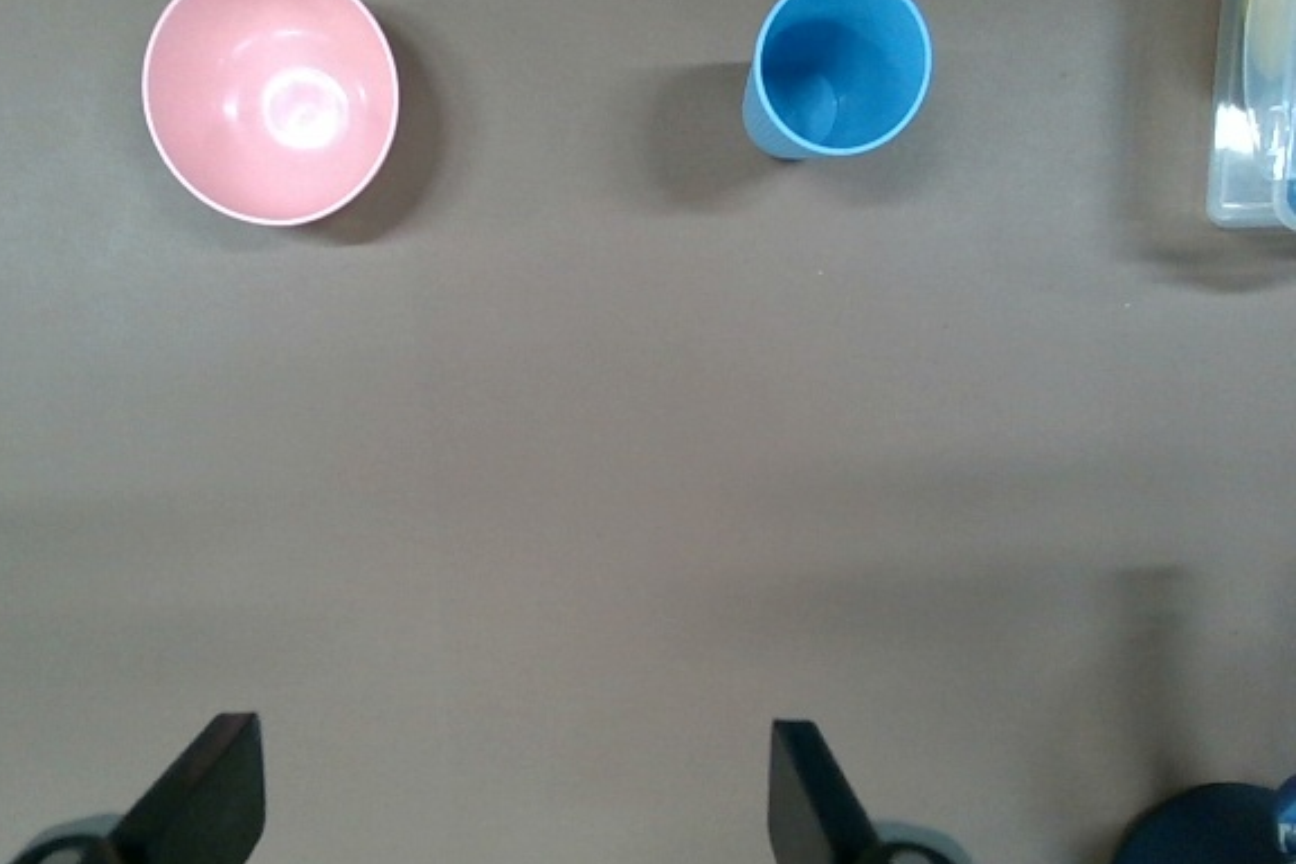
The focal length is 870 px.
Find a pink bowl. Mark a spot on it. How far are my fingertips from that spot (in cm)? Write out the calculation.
Where the fingertips would meet: at (524, 739), depth ≈ 16.4 cm
Pink bowl: at (268, 79), depth ≈ 49.8 cm
Forward = object depth - fingertip depth = 49.8 - 16.4 = 33.4 cm
Right of the fingertips ≈ -16.9 cm
Down from the fingertips ≈ -25.7 cm
Straight-line distance = √(forward² + right² + down²) = √(33.4² + (-16.9)² + (-25.7)²) = 45.4 cm
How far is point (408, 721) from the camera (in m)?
0.564
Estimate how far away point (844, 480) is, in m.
0.540
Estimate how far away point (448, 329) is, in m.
0.527
